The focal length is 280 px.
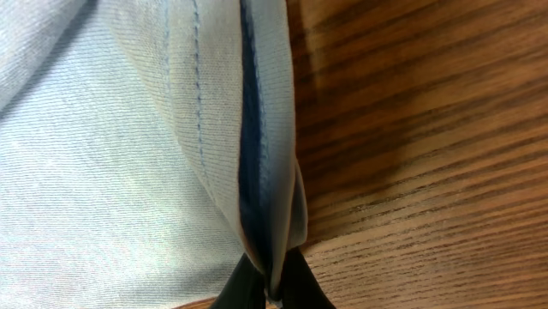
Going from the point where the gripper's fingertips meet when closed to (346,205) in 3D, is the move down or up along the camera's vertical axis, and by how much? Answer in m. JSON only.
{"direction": "up", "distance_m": 0.019}

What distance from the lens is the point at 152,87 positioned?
0.077m

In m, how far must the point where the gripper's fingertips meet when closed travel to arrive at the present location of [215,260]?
0.023

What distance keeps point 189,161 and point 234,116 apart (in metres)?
0.022

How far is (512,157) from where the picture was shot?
2.86 inches

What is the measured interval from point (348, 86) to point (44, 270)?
0.478ft

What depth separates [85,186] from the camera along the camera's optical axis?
0.097 metres

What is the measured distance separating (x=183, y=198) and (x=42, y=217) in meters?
0.060

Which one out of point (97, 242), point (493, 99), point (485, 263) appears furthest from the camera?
point (97, 242)

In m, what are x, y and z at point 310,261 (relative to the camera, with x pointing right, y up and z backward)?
(0.014, -0.038, -0.097)

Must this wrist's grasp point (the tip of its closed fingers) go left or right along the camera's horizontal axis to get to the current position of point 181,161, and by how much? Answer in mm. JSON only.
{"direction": "left", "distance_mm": 28}

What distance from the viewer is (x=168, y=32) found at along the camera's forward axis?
70mm

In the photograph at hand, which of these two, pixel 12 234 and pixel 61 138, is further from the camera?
pixel 12 234

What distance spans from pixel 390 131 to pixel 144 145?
7.3 centimetres

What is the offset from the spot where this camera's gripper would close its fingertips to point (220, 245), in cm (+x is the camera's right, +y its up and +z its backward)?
(-1.8, 0.2, -0.6)

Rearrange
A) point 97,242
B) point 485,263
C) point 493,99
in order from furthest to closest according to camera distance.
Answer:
point 97,242 → point 485,263 → point 493,99

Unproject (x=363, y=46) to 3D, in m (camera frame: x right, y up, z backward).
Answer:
(0.022, 0.025, -0.066)

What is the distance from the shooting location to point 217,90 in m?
0.074

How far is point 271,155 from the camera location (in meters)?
0.080

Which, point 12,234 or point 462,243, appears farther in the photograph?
point 12,234

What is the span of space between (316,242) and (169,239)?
5.4cm

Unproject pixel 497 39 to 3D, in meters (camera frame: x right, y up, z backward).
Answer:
(0.051, 0.025, -0.062)

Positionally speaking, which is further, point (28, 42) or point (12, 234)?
point (12, 234)

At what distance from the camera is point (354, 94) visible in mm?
71

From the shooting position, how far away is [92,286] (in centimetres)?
12.2

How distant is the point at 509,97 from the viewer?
2.62 inches

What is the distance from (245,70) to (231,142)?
0.81 inches
